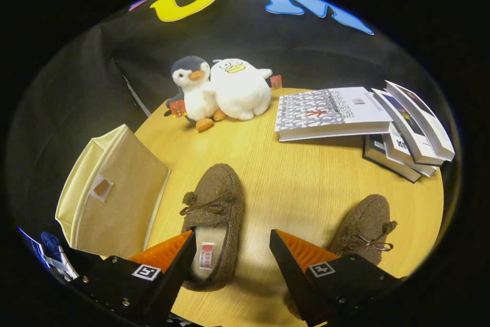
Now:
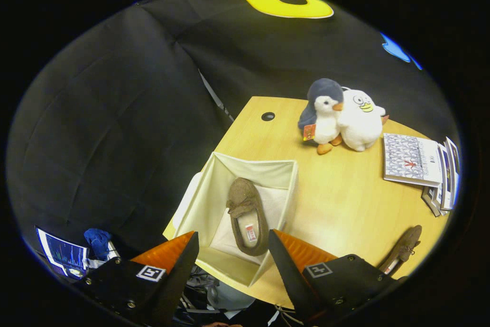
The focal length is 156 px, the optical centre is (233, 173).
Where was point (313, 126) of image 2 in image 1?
[180, 103]
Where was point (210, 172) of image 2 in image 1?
[88, 156]
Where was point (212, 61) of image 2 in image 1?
[135, 72]
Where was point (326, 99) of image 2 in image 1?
[180, 72]
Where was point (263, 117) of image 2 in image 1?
[165, 114]
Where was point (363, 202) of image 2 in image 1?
[246, 172]
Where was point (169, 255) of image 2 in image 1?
on the gripper
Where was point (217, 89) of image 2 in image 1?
[143, 98]
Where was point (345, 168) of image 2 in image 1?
[224, 139]
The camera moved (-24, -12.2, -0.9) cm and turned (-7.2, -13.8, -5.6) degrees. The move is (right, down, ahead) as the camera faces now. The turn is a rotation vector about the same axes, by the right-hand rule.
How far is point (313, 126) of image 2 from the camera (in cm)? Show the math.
Same point in image 1: (180, 103)
Lens distortion: too large to triangulate
Depth by eye ≈ 35.4 cm
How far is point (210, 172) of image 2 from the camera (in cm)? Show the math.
Same point in image 1: (88, 156)
Lens distortion: too large to triangulate
Depth by eye ≈ 34.9 cm
